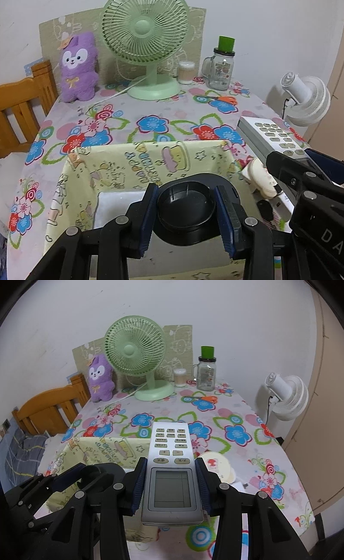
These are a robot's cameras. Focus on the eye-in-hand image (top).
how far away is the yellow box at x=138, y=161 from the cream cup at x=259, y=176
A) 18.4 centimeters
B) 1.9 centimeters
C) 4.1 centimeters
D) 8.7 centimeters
A)
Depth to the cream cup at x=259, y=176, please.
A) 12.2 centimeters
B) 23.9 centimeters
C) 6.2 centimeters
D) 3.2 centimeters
B)
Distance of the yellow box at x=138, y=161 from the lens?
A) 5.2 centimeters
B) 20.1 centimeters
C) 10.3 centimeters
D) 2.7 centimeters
B)
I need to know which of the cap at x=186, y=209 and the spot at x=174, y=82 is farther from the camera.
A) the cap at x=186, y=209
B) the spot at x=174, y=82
B)
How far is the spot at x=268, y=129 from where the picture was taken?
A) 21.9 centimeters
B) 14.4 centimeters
B)
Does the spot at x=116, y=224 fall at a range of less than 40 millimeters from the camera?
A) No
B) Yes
A)
